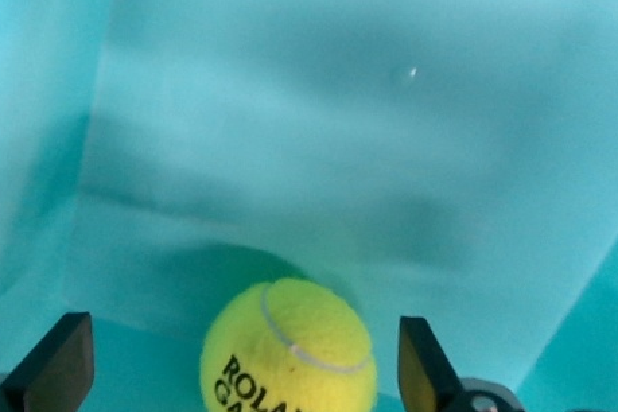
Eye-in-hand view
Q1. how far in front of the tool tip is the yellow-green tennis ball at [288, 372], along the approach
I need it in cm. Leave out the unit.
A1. 1.3

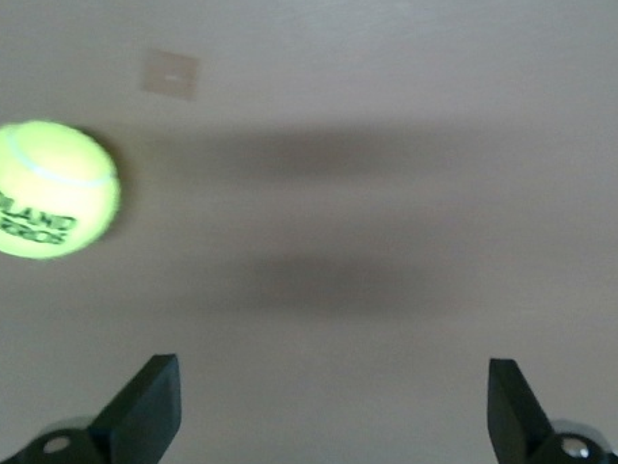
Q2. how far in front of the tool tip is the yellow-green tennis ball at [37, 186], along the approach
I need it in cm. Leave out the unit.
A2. 8.0

